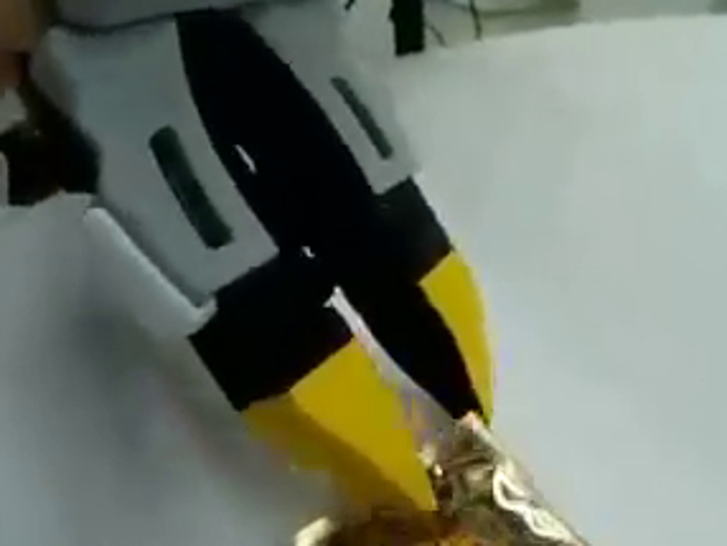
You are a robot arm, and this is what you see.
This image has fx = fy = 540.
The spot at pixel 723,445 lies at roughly one hundred twenty-seven millimetres from the camera.
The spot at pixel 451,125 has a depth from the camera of three hundred seven millimetres.
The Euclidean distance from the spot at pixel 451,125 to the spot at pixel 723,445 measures two hundred thirty-three millimetres.
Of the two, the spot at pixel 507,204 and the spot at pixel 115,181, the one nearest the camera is the spot at pixel 115,181.
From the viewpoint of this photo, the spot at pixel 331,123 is one hundred thirty millimetres away.
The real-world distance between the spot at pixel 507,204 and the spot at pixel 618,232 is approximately fifty-two millimetres.
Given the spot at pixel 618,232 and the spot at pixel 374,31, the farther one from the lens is the spot at pixel 374,31.
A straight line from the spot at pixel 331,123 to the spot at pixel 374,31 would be one thousand seven hundred sixteen millimetres long.
